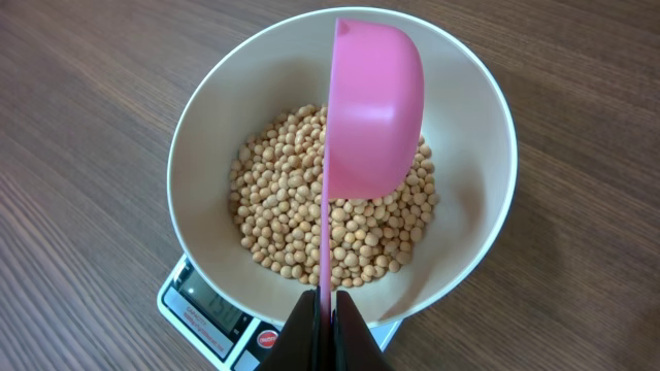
point (110, 305) z-depth: 26.4 cm
closer to viewer point (446, 197) vs point (504, 156): Point (504, 156)
point (180, 60) z-depth: 33.8 cm
